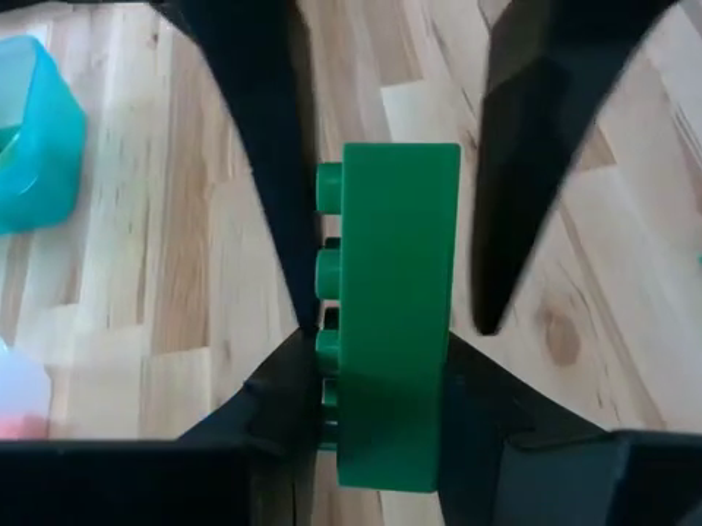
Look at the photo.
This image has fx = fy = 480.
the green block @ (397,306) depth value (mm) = 81
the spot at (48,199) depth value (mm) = 311
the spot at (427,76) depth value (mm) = 348
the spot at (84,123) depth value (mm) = 367
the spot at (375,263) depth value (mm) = 80
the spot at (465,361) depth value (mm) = 87
